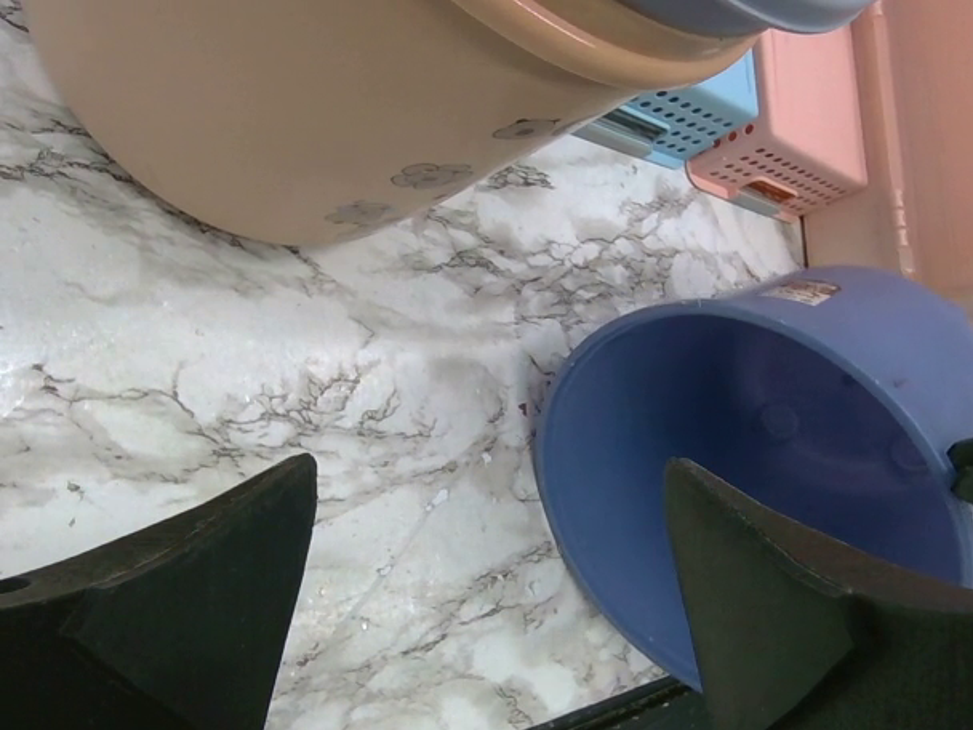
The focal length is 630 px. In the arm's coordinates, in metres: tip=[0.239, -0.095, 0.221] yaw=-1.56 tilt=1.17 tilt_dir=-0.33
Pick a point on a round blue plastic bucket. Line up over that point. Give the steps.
Round blue plastic bucket: at (733, 391)
Spot straight below the gripper: (239, 488)
Error right in the picture ≈ 0.312 m
Error up in the picture ≈ 0.073 m
Picture right, in the arm's axes = (cos(yaw), sin(yaw)) = (cos(-1.56), sin(-1.56)) = (0.011, -1.000)
Picture up, in the arm's axes = (-sin(yaw), cos(yaw)) = (1.000, 0.011)
Move = error right · picture right + error up · picture up = 0.312 · (0.011, -1.000) + 0.073 · (1.000, 0.011) = (0.076, -0.311) m
New position = tip + move = (0.239, -0.095) + (0.076, -0.311) = (0.315, -0.406) m
Length of the move = √(0.076² + (-0.311)²) = 0.320 m
Lined up before moving (within 0.02 m)? 0.320 ≥ 0.02, so no
